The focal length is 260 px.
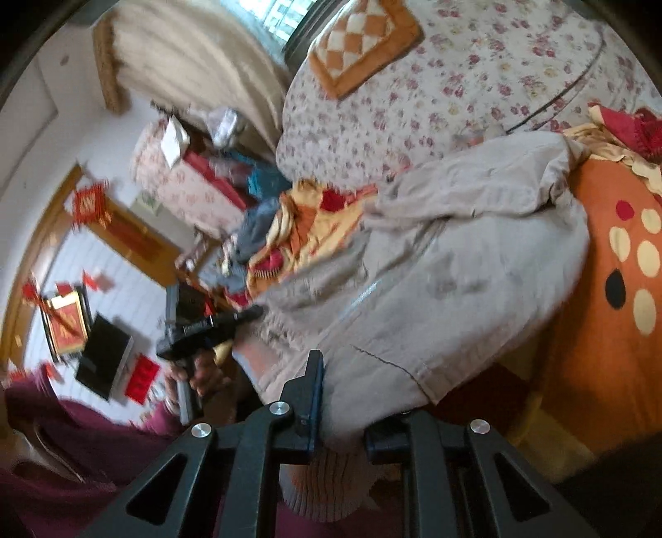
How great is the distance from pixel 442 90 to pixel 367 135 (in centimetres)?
28.8

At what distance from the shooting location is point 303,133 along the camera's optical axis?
857 mm

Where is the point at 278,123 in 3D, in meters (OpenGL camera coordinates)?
(-0.263, 0.808, -1.005)

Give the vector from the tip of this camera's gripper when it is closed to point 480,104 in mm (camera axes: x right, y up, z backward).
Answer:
(301, 424, -220)

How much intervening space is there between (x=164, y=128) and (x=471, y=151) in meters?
1.829

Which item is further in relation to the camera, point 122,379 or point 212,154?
point 122,379

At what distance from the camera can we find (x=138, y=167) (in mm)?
1366

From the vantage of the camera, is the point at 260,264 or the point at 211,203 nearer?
the point at 260,264

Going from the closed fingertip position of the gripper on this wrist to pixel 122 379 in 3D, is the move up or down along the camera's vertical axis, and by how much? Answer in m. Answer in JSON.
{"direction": "down", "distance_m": 0.732}

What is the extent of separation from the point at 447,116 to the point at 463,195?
0.306 m

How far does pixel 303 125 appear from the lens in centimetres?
81.8

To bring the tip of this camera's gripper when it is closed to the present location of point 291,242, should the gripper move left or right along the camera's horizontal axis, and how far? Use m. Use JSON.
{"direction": "left", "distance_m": 0.139}

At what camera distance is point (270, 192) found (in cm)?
127.7

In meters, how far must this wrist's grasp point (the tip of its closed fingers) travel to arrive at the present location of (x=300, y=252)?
0.702

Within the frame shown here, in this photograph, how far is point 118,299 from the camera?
1.643 m

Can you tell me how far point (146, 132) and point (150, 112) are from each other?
58.9 cm

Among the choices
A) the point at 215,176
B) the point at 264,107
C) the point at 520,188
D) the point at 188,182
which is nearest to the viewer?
the point at 520,188

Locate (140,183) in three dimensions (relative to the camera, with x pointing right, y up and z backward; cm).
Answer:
(-153.4, 87.1, -146.6)

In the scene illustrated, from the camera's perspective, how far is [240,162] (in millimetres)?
1239

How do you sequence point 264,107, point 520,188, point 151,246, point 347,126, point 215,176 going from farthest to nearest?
point 151,246 → point 215,176 → point 264,107 → point 347,126 → point 520,188

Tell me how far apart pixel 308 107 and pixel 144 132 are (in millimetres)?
1478

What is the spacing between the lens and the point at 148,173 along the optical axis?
1.408 m

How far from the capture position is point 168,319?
30.1 centimetres

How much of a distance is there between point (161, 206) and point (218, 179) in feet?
3.603

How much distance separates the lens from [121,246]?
1612mm

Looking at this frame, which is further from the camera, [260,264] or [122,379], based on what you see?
[122,379]

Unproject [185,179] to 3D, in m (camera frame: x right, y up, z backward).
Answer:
(-1.054, 0.812, -1.469)
